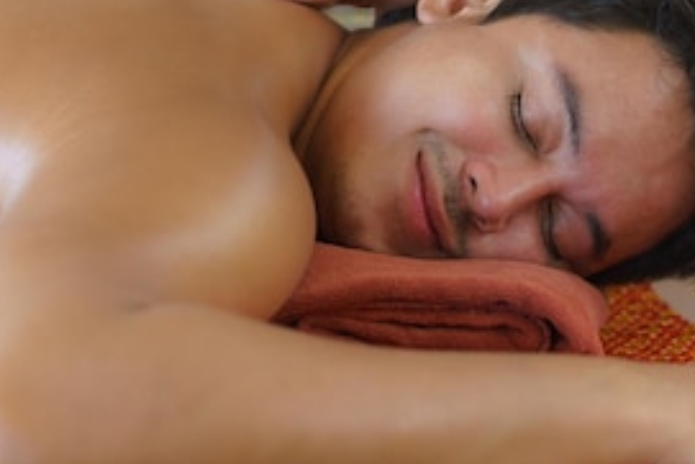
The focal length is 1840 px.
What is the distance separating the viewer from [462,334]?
1.62 metres

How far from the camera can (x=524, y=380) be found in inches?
51.2

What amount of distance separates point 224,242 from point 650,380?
33 cm

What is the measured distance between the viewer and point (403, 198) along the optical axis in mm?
1712

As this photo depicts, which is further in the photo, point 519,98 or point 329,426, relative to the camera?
point 519,98

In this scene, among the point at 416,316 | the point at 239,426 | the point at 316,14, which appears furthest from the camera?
the point at 316,14

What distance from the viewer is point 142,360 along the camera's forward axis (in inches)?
46.3

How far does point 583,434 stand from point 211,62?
1.64ft

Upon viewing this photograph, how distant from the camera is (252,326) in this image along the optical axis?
1249mm

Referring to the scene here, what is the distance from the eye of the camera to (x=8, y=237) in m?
1.27

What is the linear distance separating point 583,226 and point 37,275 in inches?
26.4

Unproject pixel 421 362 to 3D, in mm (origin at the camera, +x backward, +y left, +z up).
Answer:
(-1286, -51, -91)

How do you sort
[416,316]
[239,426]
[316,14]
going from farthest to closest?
[316,14], [416,316], [239,426]

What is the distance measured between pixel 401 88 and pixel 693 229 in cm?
33

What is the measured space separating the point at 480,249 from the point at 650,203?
17 centimetres

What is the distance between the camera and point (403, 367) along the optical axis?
127 centimetres

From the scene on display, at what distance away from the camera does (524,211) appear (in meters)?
1.70

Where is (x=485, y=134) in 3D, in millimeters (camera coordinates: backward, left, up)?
(-1703, -127, 90)

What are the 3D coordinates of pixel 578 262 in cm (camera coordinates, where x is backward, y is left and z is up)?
(-178, -22, -3)

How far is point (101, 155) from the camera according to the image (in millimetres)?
1367

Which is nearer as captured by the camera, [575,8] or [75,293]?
[75,293]

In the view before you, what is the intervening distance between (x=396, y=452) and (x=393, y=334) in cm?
37

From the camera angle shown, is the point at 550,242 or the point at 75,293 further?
the point at 550,242
